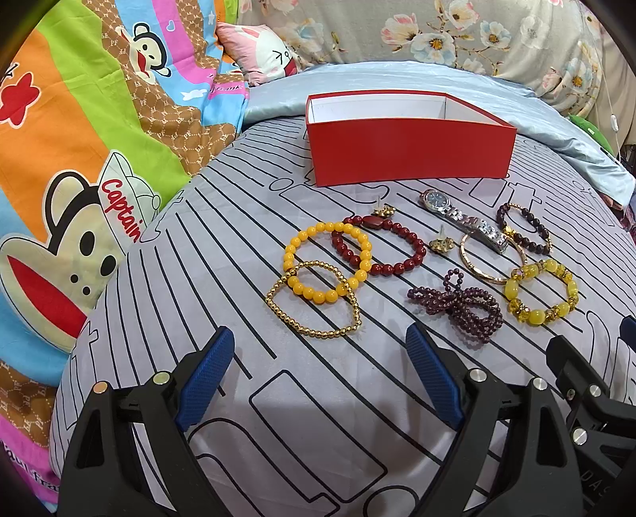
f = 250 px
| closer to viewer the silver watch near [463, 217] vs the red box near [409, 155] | The silver watch |
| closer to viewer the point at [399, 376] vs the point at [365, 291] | The point at [399, 376] |
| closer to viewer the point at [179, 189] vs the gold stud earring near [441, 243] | The gold stud earring near [441, 243] |
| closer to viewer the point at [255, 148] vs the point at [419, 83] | The point at [255, 148] |
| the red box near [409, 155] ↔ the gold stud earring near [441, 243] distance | 96 mm |
